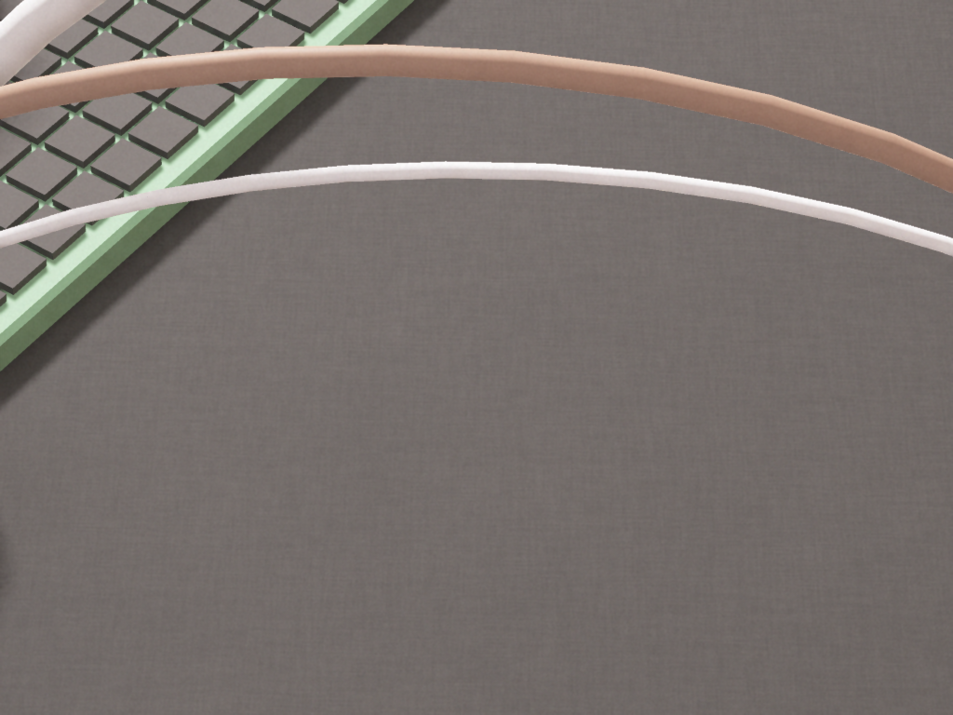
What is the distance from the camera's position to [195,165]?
3.674 ft

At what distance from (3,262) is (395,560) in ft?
0.535

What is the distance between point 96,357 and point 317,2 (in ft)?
0.537

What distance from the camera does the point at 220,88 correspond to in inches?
44.88

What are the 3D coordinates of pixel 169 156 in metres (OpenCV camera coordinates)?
(-0.098, -0.064, 1.121)

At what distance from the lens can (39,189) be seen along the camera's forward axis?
1.105 meters

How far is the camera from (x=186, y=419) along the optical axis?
41.73 inches

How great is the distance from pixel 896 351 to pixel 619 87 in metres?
0.296

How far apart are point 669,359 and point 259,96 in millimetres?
168

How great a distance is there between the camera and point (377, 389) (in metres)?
1.070

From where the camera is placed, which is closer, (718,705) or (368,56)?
(368,56)

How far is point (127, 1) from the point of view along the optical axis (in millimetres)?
1170

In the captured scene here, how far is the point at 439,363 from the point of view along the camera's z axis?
107.8 cm

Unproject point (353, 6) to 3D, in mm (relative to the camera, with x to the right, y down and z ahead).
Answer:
(-41, -117, 1174)

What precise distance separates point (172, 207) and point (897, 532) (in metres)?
0.256

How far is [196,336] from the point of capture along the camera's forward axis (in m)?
1.085

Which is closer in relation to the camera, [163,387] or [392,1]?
[163,387]

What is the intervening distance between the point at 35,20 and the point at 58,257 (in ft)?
0.610

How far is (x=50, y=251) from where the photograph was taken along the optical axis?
1086 mm

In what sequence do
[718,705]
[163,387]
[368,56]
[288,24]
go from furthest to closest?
1. [288,24]
2. [163,387]
3. [718,705]
4. [368,56]

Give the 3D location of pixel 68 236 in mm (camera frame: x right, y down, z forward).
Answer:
(-127, -38, 1091)

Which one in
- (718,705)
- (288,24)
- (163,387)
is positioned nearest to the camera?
(718,705)
